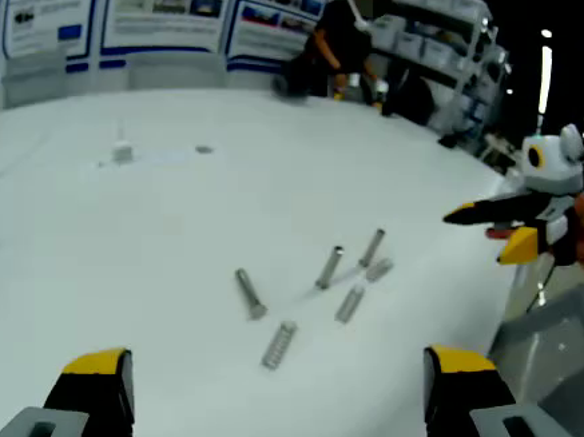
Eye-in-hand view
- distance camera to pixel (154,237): 0.32 metres
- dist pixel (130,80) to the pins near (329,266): 0.98 metres
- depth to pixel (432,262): 0.43 metres
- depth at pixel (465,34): 1.87 metres
